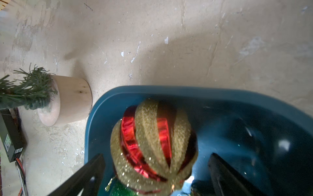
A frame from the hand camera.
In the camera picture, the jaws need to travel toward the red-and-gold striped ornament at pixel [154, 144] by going up.
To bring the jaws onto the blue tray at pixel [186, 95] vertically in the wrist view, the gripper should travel 6.0 centimetres up.
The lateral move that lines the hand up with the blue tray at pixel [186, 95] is 1.8 centimetres to the right.
